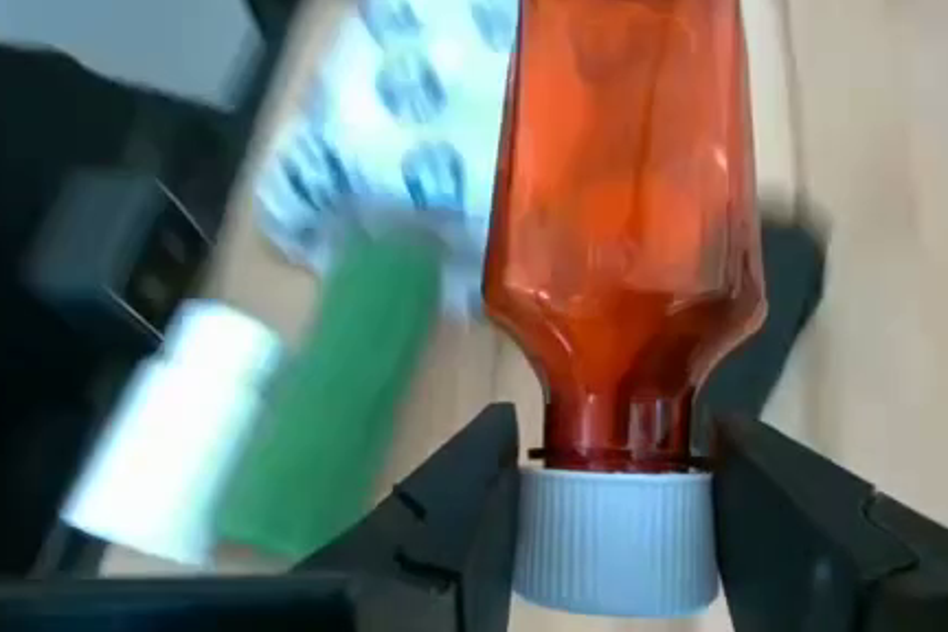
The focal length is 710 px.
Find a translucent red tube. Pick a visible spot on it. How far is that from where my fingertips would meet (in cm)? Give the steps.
Where the fingertips would meet: at (606, 429), depth ≈ 10.9 cm
Translucent red tube: at (624, 271), depth ≈ 9.0 cm
Forward = object depth − fingertip depth = 9.0 − 10.9 = -1.9 cm
Right of the fingertips ≈ 0.0 cm
Down from the fingertips ≈ -2.3 cm
Distance = √(forward² + right² + down²) = √((-1.9)² + 0.0² + (-2.3)²) = 3.0 cm
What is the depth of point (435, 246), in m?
0.242
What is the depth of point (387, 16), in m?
0.278
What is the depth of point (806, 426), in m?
0.247
